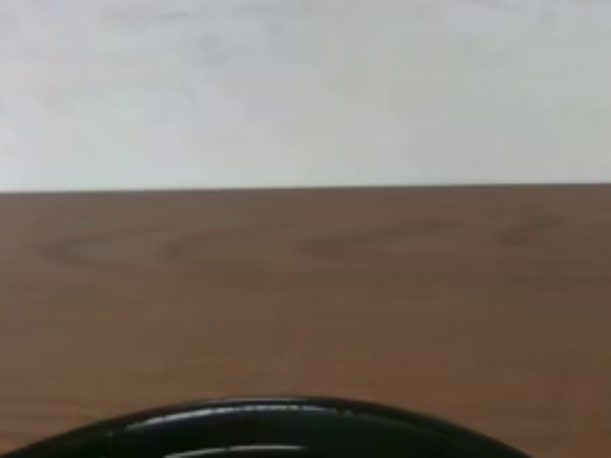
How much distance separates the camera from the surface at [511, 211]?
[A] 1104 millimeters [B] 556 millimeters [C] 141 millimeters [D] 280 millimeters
[B] 556 millimeters
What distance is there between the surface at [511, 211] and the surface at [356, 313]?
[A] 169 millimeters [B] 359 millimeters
[A] 169 millimeters
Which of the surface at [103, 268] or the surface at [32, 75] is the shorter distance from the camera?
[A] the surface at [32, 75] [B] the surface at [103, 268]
[B] the surface at [103, 268]
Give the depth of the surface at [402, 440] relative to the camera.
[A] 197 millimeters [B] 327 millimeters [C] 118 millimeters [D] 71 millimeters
[B] 327 millimeters
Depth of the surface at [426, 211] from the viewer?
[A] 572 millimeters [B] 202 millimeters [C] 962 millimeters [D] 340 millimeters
[A] 572 millimeters
